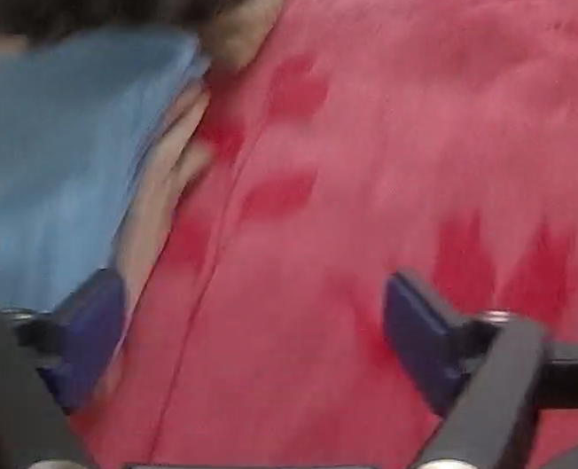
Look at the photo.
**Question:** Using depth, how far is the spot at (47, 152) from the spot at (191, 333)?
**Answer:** About 5.7 inches.

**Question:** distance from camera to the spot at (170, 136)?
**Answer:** 16.9 inches or so.

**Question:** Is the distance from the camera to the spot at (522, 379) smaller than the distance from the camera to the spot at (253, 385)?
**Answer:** yes

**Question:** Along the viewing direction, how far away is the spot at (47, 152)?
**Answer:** The depth is 15.4 inches.

